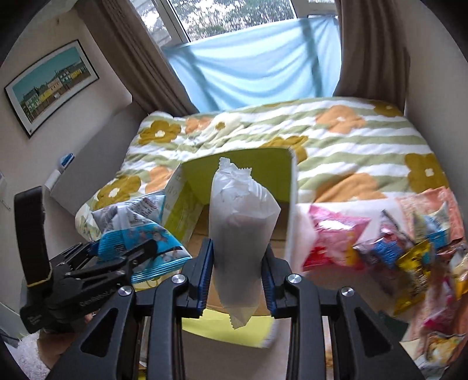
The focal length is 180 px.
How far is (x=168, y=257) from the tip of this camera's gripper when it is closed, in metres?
0.092

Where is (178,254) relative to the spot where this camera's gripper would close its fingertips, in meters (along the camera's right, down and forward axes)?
(-0.062, 0.023, 0.053)

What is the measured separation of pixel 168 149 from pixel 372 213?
1061 millimetres

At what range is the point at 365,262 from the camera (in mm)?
203

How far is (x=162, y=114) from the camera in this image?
1.210 meters

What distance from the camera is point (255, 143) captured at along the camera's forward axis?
34.16 inches

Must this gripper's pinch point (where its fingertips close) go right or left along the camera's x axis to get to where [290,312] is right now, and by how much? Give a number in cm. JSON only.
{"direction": "right", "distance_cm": 2.4}

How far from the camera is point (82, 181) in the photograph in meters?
0.835

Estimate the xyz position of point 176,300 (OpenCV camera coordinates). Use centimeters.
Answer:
(-2.6, 4.4, 6.8)

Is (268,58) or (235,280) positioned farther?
(268,58)

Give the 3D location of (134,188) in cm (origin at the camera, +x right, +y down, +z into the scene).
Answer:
(-53.0, -6.5, 84.6)

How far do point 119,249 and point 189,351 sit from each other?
251mm

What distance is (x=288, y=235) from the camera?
7.93 inches

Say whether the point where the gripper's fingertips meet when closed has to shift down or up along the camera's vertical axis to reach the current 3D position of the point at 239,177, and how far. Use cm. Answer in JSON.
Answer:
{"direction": "up", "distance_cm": 5.0}

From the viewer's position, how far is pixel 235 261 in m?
0.104

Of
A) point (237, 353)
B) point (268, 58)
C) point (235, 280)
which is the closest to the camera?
point (235, 280)

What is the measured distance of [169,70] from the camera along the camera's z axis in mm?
1057

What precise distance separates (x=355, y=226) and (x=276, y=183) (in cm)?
17.6

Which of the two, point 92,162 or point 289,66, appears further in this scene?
point 289,66

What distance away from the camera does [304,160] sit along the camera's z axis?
2.225ft

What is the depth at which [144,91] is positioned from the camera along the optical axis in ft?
3.808

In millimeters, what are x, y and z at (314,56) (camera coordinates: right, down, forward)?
(579, -1042, 891)

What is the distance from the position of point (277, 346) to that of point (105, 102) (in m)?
1.705

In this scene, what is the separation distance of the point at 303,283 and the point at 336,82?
1.518 metres

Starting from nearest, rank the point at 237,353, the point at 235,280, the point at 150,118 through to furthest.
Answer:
the point at 235,280 < the point at 237,353 < the point at 150,118

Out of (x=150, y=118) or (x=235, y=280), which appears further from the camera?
(x=150, y=118)

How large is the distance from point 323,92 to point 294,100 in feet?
1.410
